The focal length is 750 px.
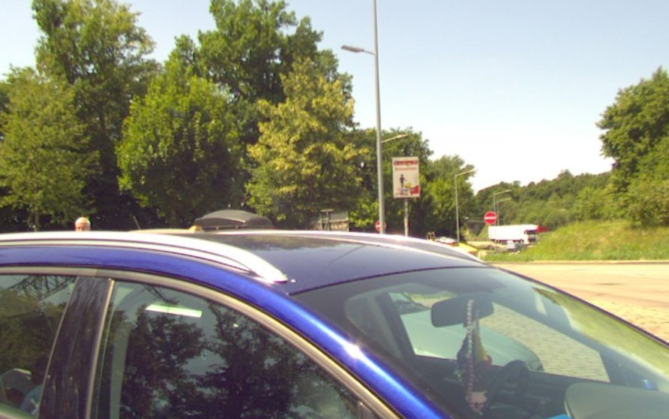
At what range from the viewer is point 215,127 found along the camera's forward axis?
3459 cm

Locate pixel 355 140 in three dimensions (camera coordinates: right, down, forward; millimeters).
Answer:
(621, -2216, 24924)

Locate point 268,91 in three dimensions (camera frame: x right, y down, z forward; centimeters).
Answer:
(-666, -1118, 7374)

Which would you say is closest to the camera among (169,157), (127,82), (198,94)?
(169,157)

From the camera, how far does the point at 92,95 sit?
42.7 m

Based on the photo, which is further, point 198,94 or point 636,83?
point 636,83

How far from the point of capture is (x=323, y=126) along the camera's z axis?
24.8 metres

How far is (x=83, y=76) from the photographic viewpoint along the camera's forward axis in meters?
46.1

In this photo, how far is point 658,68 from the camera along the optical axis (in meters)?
50.5

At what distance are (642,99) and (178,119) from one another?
3105cm

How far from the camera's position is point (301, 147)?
80.8ft

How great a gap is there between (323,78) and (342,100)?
3.24ft

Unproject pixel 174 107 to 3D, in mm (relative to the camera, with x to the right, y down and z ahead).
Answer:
(-7511, -4584, 34399)

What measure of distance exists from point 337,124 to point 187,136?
11.9m

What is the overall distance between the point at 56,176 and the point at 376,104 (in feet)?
46.4

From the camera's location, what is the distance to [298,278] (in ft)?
8.22

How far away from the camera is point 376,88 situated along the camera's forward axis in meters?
27.5

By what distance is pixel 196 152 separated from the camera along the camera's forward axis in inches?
1352

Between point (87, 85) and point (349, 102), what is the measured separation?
23.6 meters

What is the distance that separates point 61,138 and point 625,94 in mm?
37878

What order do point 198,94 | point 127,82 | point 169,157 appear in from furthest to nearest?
point 127,82
point 198,94
point 169,157

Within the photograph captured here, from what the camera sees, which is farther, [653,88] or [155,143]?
[653,88]

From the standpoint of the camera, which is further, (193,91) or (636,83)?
(636,83)
